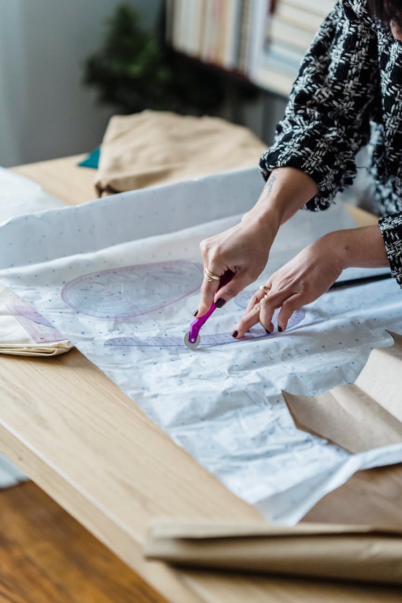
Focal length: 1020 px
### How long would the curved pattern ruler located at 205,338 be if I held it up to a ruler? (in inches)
10.7 inches

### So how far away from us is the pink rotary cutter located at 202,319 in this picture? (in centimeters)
138.9 centimeters

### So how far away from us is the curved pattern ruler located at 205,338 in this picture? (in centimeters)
139.7 centimeters

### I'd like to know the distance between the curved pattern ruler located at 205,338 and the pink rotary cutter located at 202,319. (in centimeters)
2.7 centimeters

